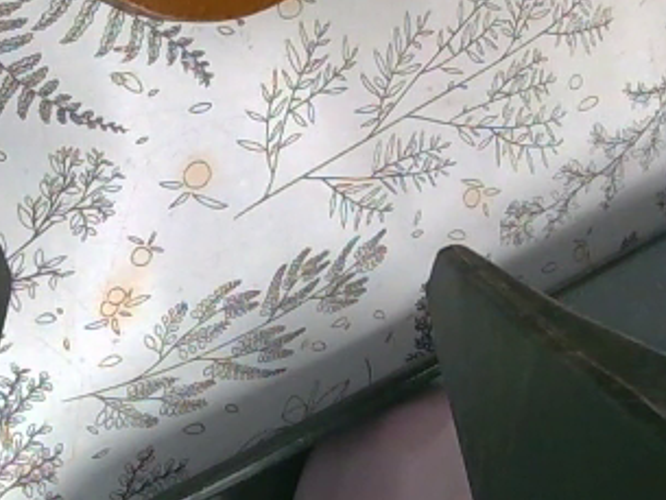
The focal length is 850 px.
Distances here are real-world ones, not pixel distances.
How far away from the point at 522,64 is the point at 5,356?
0.20 m

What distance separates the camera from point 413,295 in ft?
0.97

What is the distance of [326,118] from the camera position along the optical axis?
10.16 inches

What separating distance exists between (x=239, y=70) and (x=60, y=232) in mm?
67

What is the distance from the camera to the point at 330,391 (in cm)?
28.5

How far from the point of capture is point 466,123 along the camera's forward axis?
292mm

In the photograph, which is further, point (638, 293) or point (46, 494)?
point (638, 293)

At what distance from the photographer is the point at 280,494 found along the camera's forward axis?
0.912 ft

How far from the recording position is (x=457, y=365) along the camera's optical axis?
0.456ft

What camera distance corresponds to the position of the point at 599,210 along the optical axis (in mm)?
343

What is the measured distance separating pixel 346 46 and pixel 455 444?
0.395ft

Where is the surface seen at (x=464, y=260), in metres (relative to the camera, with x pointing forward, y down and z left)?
(0.138, 0.001, -0.020)

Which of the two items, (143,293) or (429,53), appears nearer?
(143,293)

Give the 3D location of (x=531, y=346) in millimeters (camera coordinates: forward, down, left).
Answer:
(106, 11, -23)

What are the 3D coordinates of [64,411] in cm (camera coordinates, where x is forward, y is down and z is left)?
(23.1, 4.4, 7.4)

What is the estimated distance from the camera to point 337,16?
0.826ft

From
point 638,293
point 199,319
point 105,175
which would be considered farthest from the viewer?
point 638,293

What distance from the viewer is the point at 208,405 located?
0.26 metres

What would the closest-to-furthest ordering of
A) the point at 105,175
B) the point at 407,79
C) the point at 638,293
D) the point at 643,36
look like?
1. the point at 105,175
2. the point at 407,79
3. the point at 643,36
4. the point at 638,293

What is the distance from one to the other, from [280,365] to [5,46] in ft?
0.42

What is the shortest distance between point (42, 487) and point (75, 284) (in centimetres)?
5.7

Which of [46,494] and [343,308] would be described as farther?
[343,308]
